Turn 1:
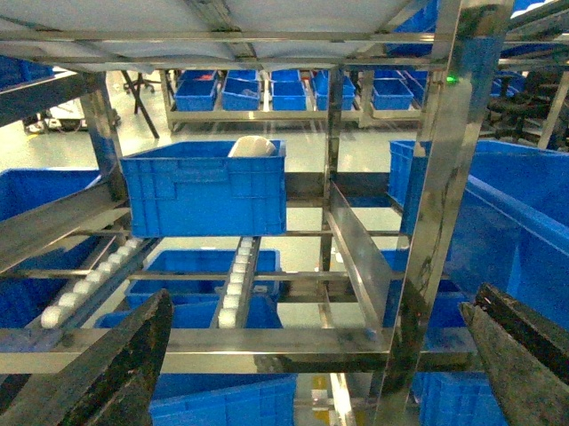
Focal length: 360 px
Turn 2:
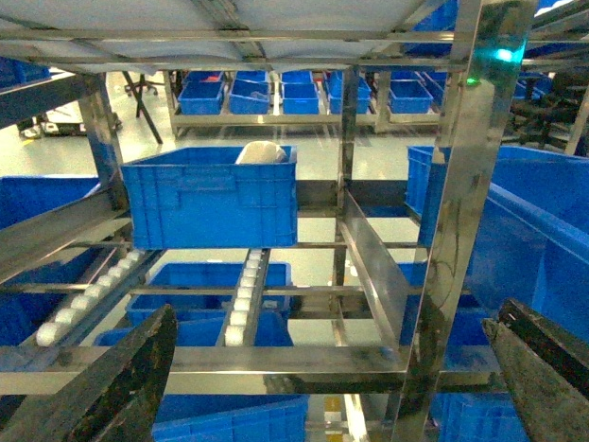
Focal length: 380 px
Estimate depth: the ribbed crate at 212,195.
Roughly 69.7 cm.
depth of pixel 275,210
Roughly 71.0 cm.
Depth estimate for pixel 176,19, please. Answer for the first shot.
Roughly 40.9 cm.
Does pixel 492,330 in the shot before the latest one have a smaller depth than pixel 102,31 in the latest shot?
Yes.
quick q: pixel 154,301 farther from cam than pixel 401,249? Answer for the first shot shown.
No.
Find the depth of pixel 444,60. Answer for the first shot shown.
Roughly 27.3 cm.
